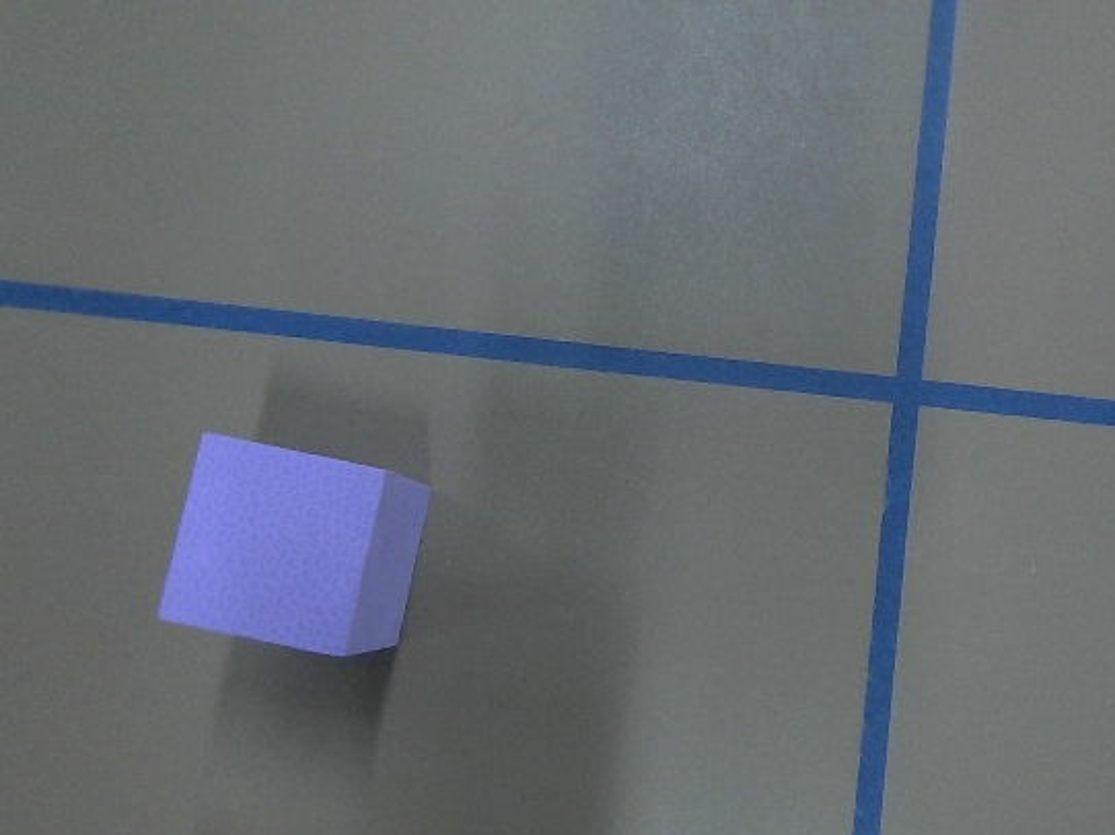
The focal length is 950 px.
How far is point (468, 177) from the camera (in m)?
0.370
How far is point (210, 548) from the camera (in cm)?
29.8
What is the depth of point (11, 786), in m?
0.351
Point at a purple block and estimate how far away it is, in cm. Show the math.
Position in the image: (299, 543)
Edges: (180, 524), (413, 574)
Apparent size = √((413 − 180)² + (574 − 524)²) = 238 px
Real size ≈ 8.0 cm
Depth = focal length × real size ÷ apparent size = 950 × 8.0 ÷ 238 = 31.9 cm
